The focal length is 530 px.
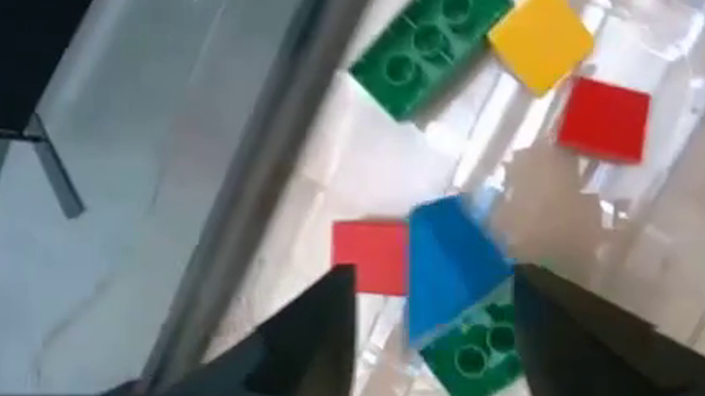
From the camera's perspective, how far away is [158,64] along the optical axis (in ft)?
4.197

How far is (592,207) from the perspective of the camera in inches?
8.40

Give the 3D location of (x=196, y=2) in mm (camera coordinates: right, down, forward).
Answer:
(-354, -446, 1241)

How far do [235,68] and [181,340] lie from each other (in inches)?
5.27

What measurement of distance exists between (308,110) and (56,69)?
1351 mm

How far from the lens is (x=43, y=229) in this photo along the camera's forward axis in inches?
55.23

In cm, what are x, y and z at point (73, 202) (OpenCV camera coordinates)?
(-69.4, 1.3, 136.9)

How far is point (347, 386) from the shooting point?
0.092m

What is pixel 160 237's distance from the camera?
0.820 ft

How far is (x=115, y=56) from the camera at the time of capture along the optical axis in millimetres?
1316

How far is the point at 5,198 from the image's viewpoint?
4.705 ft

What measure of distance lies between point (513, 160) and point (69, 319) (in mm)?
1446

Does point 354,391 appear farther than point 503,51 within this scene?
Yes

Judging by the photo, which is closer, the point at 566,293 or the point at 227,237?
the point at 566,293

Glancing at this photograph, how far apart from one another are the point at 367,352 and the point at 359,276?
0.156 ft

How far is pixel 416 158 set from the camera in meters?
0.235

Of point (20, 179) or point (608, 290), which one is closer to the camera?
point (608, 290)
